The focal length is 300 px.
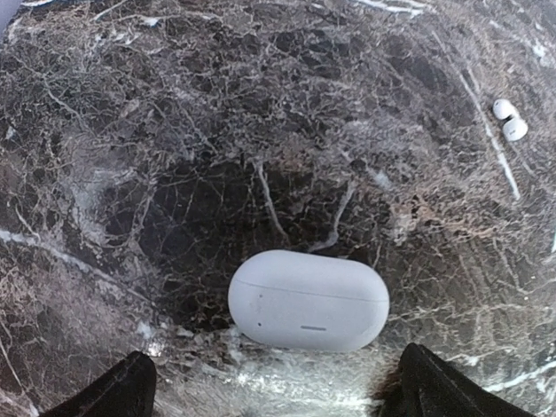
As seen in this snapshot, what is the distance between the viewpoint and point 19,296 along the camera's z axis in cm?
12.0

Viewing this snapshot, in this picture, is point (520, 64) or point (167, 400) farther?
point (520, 64)

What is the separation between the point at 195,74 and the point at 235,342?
0.129m

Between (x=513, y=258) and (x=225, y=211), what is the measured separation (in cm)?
16.9

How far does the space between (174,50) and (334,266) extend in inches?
5.16

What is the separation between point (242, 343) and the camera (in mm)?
129

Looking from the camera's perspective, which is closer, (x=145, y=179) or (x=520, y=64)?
(x=145, y=179)

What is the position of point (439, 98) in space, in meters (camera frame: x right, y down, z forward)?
(0.091, -0.061, 0.148)

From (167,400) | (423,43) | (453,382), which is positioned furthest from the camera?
(423,43)

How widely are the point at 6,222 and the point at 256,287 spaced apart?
14.5 centimetres

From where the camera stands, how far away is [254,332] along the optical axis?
10.9cm

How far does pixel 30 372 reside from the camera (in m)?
0.116

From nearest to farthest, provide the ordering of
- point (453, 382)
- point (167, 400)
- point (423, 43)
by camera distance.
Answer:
point (453, 382)
point (167, 400)
point (423, 43)

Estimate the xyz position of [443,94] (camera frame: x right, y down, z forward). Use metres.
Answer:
(0.095, -0.065, 0.148)

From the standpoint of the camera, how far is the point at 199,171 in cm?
13.4

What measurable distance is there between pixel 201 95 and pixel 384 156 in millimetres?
93

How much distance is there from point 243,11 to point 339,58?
5.8 cm

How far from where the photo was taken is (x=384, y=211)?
139 mm

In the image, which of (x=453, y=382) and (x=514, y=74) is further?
(x=514, y=74)

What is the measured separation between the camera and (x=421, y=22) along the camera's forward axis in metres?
0.152

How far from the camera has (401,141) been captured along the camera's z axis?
14.3 cm

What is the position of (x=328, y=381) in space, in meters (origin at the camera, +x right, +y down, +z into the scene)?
(0.025, 0.084, 0.131)

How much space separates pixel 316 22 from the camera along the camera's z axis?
14.5 cm
